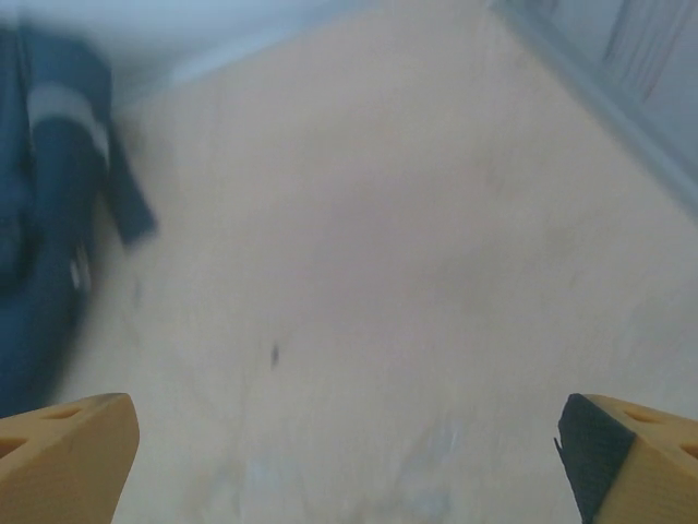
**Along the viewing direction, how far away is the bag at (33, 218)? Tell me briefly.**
Roughly 22.8 centimeters.

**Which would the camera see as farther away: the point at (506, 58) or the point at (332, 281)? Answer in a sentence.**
The point at (506, 58) is more distant.

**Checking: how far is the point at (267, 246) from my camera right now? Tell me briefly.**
25.2 centimeters or so.

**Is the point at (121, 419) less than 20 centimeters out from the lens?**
Yep.

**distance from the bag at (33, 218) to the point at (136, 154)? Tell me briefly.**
About 10.7 centimeters.

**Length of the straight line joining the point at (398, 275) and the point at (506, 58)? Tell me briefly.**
Straight line: 17.2 centimeters.

